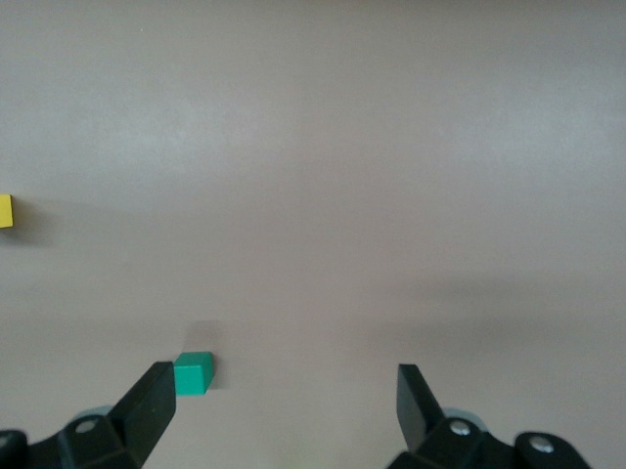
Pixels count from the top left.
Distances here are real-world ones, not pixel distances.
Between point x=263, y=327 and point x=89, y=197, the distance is 34.1 cm.
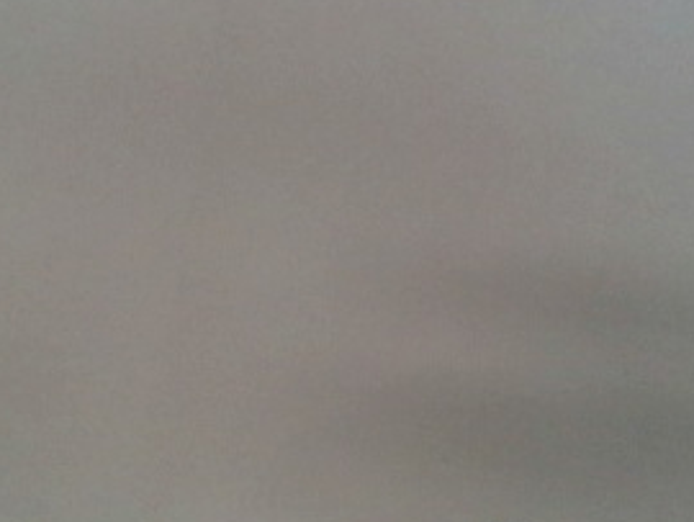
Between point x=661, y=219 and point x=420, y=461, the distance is 20.7 cm.
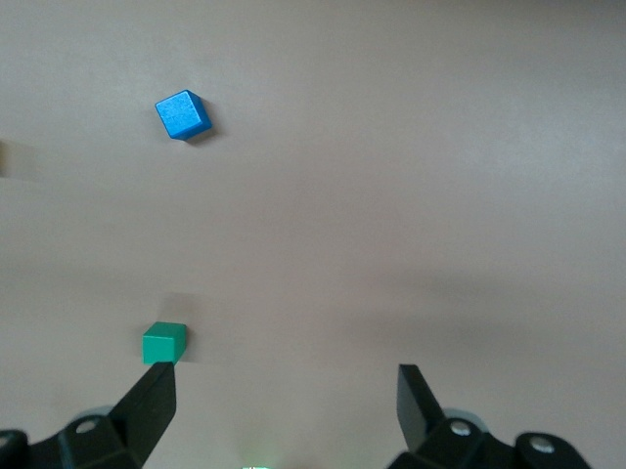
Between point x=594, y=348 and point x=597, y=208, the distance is 23.6 cm.
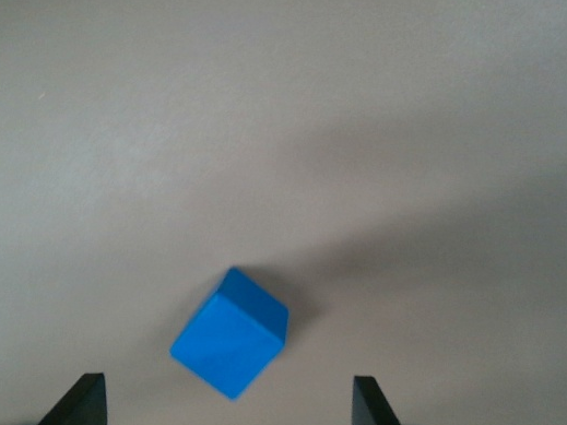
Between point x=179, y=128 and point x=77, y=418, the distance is 17.9 cm.
